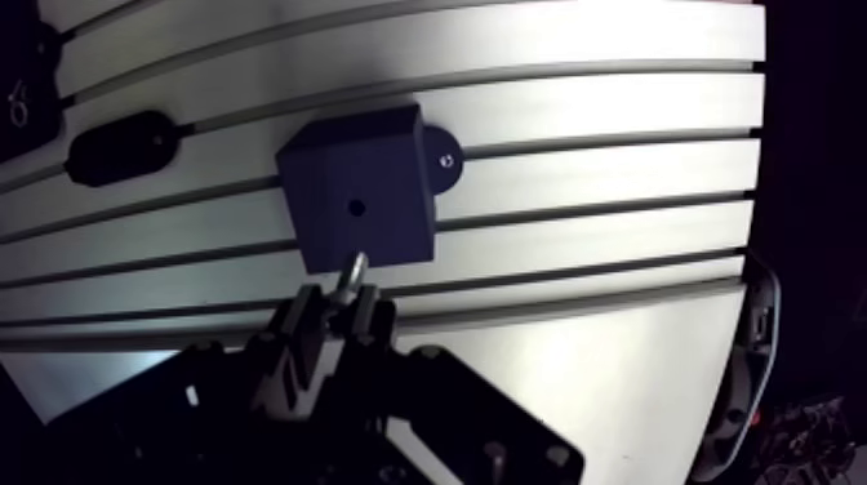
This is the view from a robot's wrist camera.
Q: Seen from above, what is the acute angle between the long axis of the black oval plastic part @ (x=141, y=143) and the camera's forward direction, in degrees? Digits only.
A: 81
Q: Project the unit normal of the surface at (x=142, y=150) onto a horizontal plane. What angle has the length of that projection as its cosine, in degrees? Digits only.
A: 82
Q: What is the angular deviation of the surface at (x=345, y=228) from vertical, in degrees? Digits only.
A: 89
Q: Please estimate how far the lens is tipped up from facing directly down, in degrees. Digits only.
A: 28
